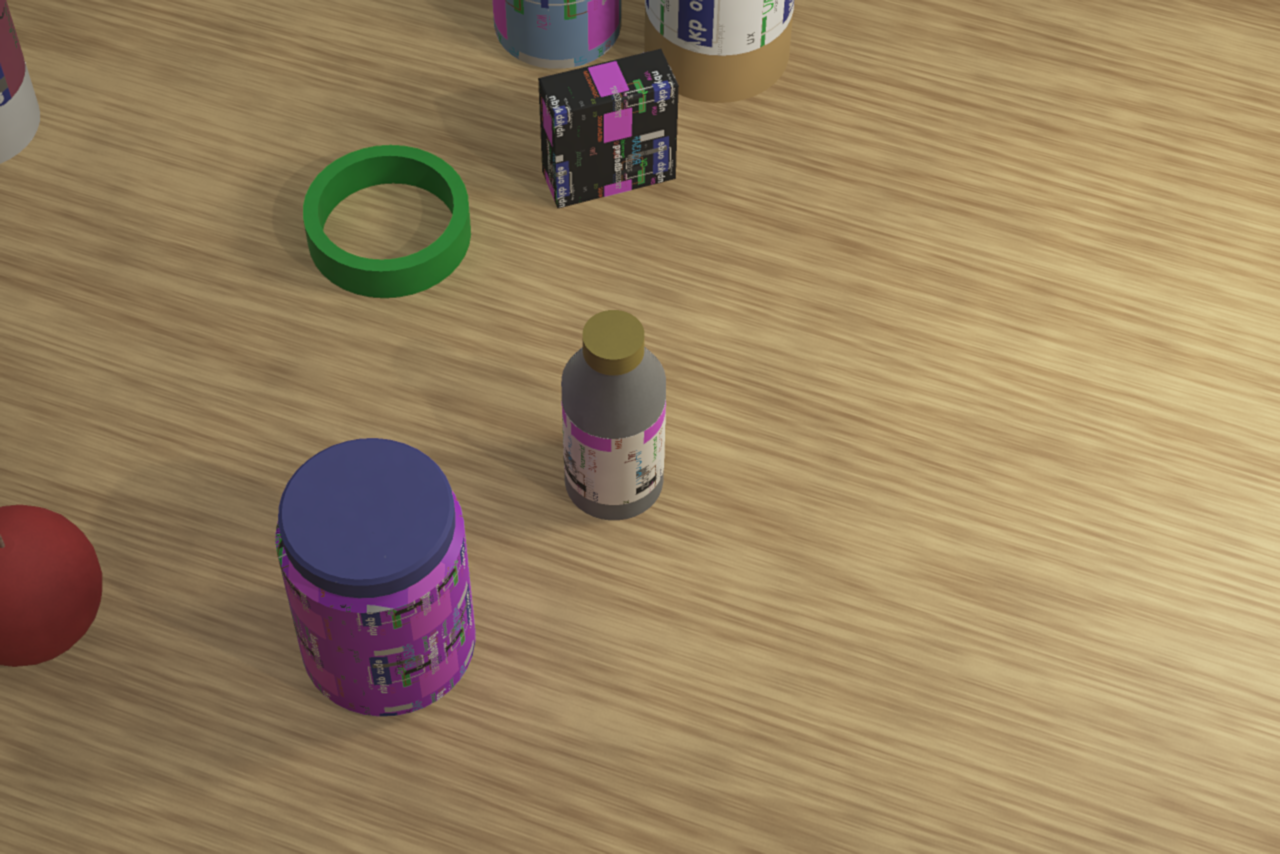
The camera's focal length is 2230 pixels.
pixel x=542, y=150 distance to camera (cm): 127.6
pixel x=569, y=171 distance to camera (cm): 125.6
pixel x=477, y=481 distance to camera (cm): 117.2
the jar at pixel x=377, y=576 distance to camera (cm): 99.1
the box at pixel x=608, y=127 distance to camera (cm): 123.7
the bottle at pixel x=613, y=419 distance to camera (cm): 108.6
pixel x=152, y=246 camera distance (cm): 126.1
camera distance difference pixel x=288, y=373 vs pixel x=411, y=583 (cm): 20.9
